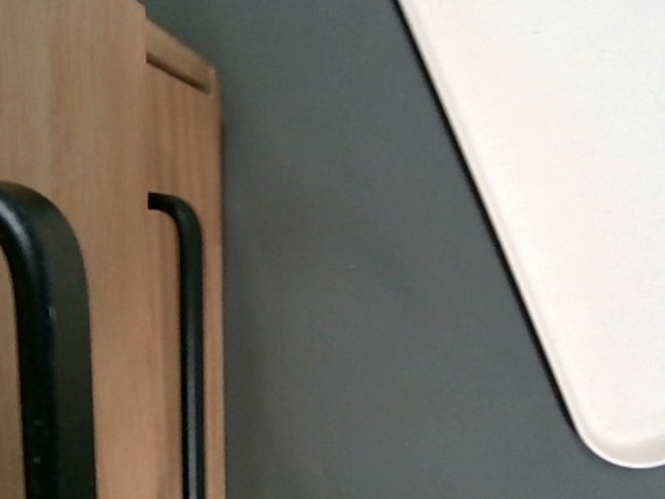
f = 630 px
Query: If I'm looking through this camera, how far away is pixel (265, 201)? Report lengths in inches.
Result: 15 inches
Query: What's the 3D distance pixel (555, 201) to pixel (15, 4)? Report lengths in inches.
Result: 11 inches
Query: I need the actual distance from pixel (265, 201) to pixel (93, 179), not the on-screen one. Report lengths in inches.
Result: 7 inches
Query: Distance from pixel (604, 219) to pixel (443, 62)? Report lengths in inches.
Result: 5 inches
